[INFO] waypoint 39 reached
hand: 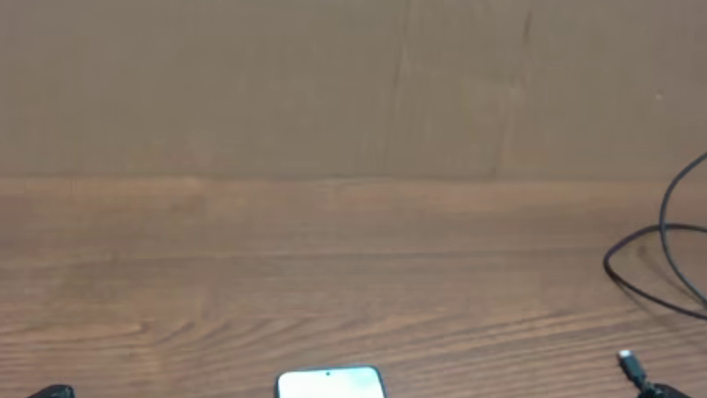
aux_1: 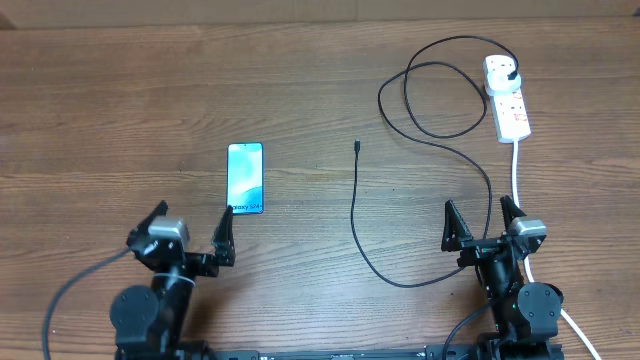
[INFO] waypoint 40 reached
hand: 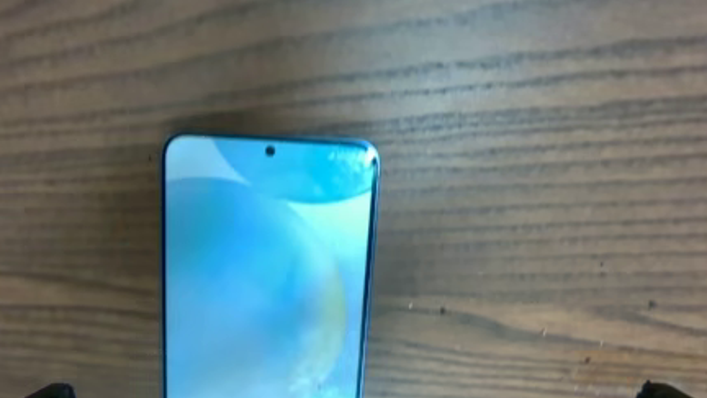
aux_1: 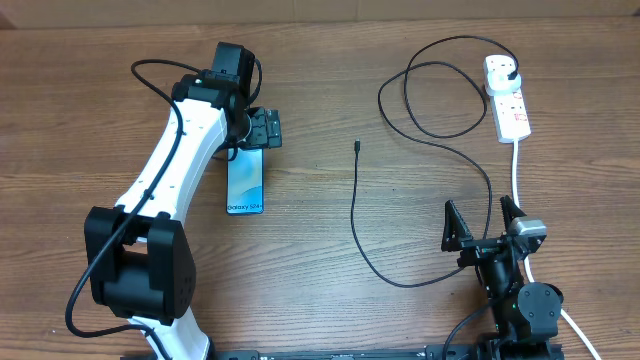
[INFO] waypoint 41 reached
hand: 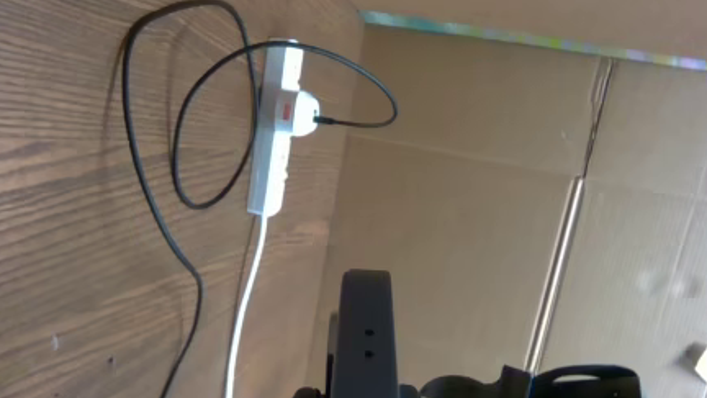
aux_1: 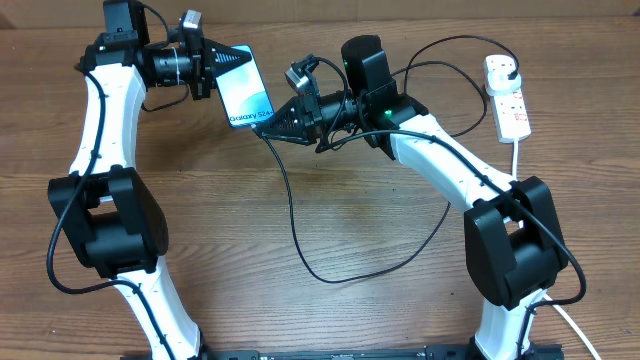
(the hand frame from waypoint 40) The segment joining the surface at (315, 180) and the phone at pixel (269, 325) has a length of 0.056 meters.
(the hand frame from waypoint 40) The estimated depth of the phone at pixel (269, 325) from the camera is 0.193 meters.
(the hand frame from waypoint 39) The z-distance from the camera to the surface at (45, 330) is 0.405 meters.
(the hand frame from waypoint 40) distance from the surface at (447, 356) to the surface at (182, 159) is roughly 0.126 meters
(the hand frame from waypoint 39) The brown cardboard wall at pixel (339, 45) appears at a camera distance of 0.599 meters.
